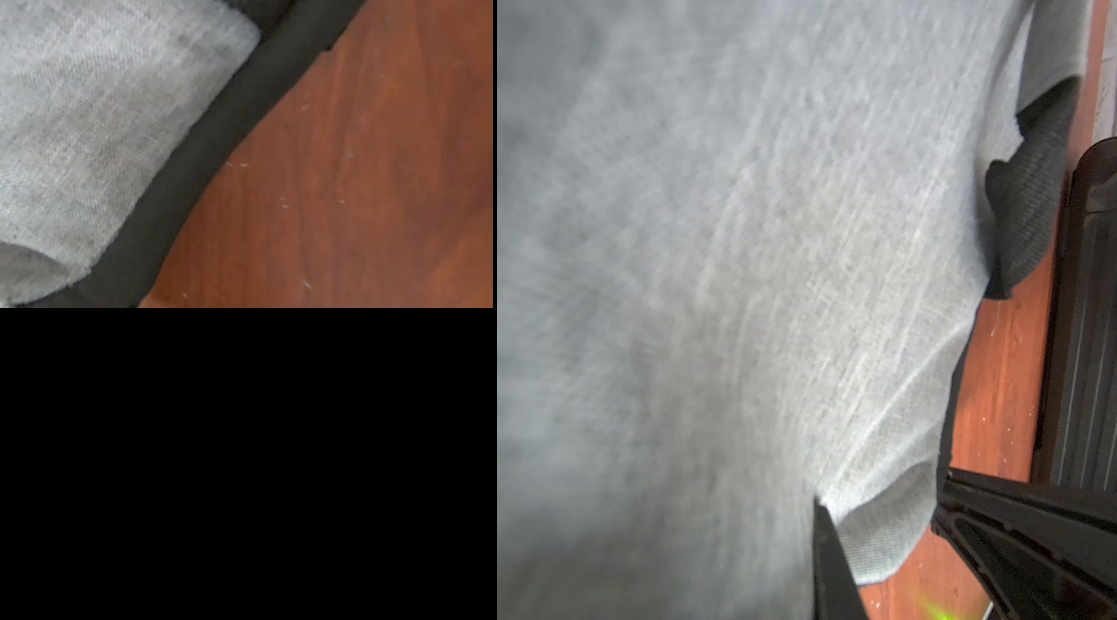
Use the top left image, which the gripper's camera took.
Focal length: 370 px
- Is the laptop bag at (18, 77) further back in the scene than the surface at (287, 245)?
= no
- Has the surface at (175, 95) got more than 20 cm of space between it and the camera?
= no
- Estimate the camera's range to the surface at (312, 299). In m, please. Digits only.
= 0.11
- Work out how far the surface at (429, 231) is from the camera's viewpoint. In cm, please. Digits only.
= 12
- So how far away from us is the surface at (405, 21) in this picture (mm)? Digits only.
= 105
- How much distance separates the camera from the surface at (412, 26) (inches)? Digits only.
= 4
